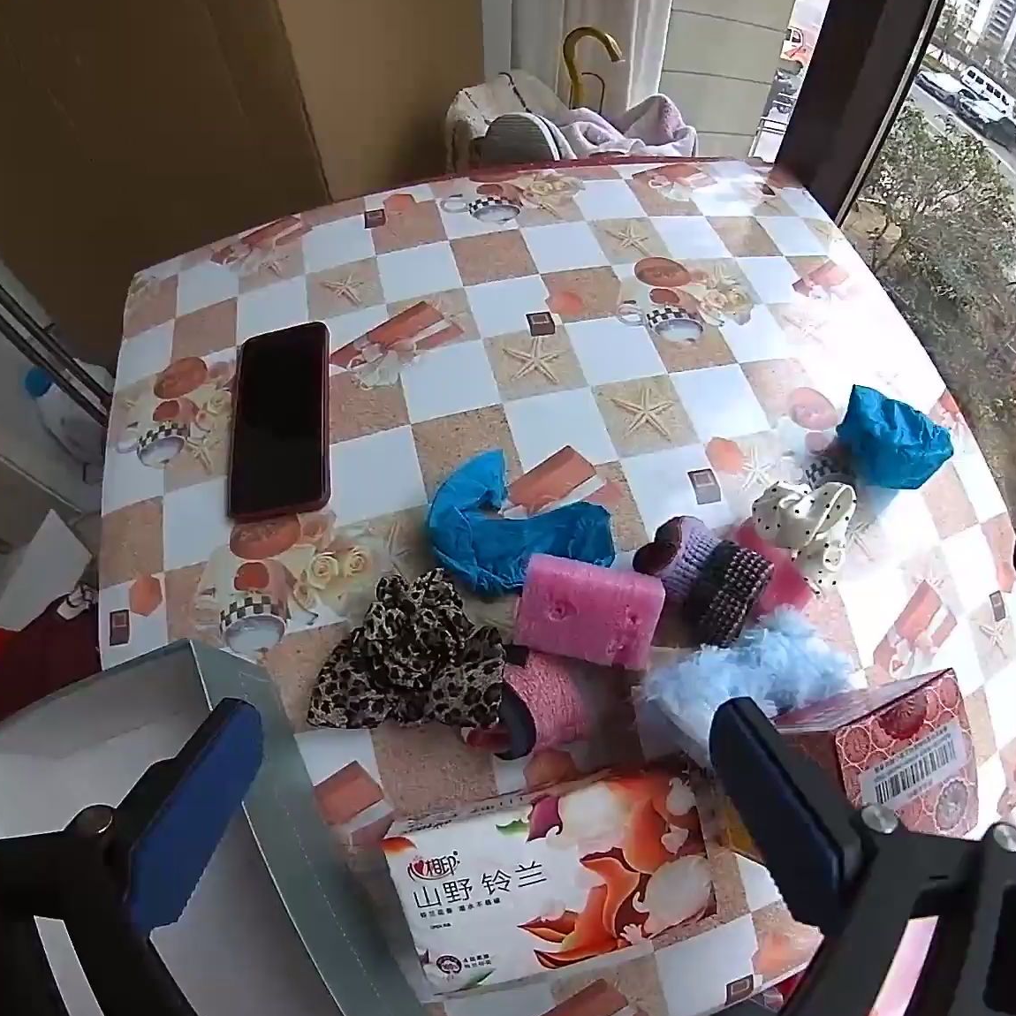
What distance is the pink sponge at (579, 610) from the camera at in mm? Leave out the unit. 266
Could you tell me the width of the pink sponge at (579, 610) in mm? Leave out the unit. 49
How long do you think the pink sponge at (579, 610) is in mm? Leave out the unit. 70
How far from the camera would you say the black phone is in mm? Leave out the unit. 355
